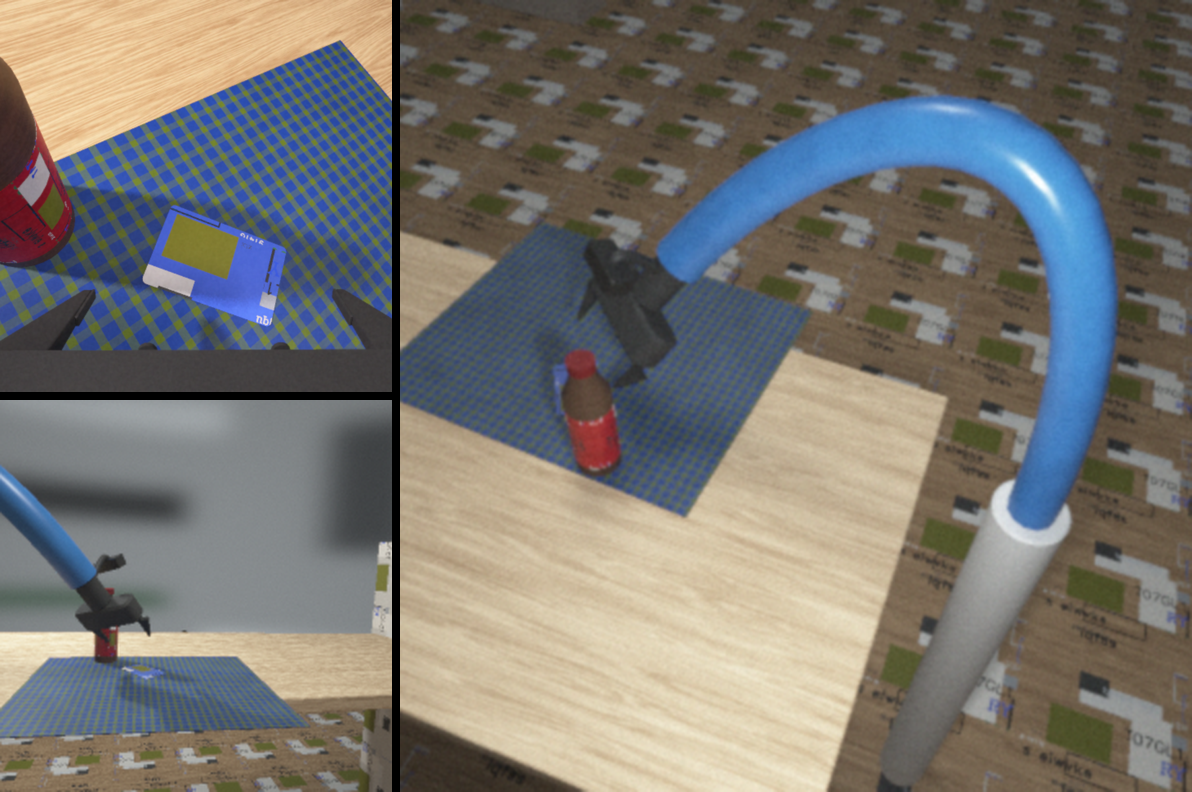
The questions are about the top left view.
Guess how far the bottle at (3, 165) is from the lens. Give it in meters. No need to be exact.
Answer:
0.10 m
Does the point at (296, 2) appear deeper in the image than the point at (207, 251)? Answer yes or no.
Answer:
Yes
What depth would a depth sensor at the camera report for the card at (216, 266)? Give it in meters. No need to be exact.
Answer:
0.21 m
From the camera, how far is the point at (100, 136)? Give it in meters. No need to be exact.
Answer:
0.23 m
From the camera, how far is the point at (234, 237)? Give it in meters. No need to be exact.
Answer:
0.22 m
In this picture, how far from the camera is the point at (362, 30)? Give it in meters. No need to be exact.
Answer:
0.34 m
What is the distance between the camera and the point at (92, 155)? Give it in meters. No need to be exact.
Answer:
0.22 m
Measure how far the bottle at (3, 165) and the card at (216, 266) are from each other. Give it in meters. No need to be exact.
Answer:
0.14 m
